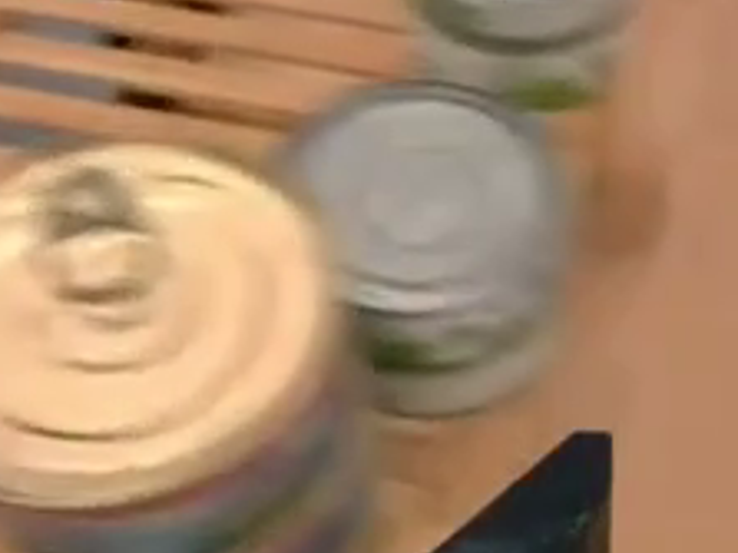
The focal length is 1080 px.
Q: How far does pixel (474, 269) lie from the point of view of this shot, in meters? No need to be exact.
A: 0.29 m
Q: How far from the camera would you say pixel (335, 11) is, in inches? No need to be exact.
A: 17 in
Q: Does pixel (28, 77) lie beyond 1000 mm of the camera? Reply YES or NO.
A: NO
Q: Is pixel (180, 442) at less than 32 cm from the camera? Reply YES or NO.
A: YES
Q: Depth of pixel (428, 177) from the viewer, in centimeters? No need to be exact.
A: 31 cm
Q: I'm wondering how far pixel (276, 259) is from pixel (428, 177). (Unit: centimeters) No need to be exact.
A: 8 cm
